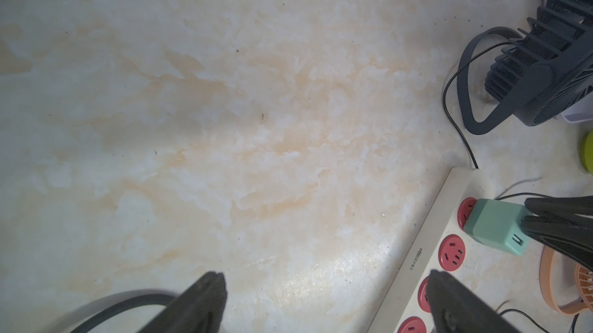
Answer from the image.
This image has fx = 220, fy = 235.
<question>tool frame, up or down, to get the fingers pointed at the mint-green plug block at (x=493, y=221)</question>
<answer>down</answer>
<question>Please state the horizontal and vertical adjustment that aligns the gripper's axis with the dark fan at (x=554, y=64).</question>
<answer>right 200mm and up 67mm</answer>
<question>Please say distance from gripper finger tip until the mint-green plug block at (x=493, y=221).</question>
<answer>roughly 210mm</answer>
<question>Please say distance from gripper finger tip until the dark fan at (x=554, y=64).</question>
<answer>roughly 250mm</answer>
